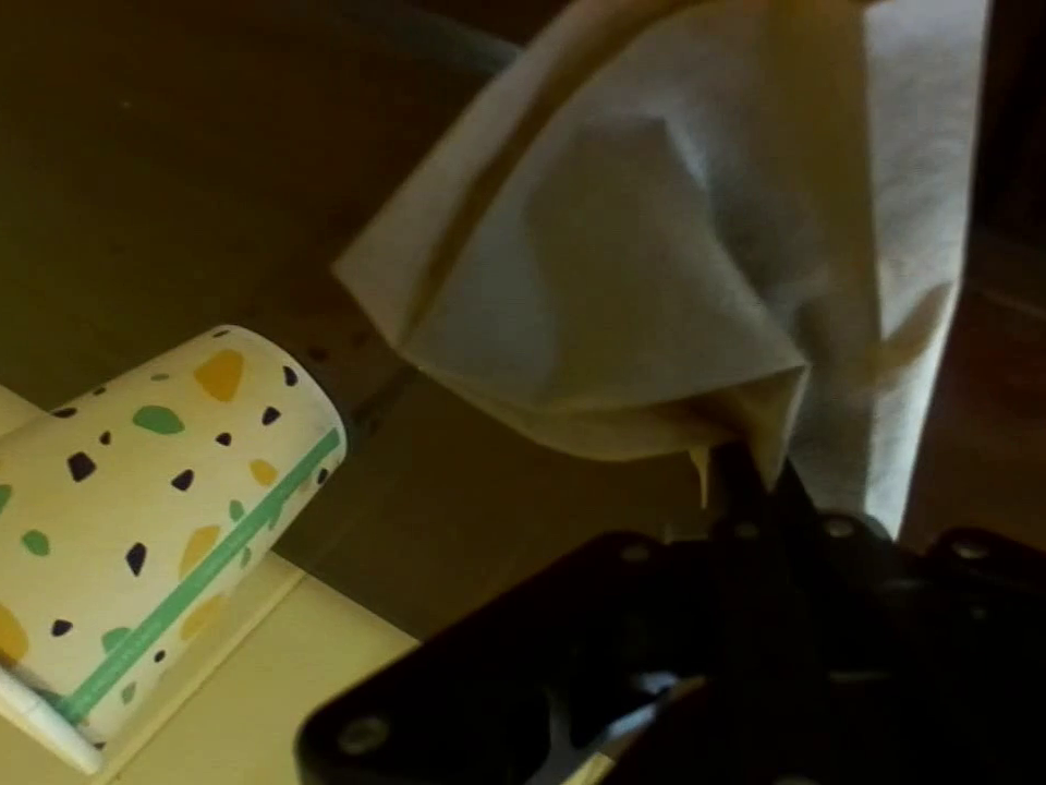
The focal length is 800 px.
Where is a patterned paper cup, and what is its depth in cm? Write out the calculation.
Position in the image: (135, 523)
Edge pixels: (38, 421), (235, 586)
Size in pixels = √((235 − 38)² + (586 − 421)²) = 257 px
Physical size ≈ 6.6 cm
Distance = focal length × physical size / size in pixels = 800 × 6.6 / 257 = 20.5 cm
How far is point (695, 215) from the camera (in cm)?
13.8
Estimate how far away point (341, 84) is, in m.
0.171
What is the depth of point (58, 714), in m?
0.183
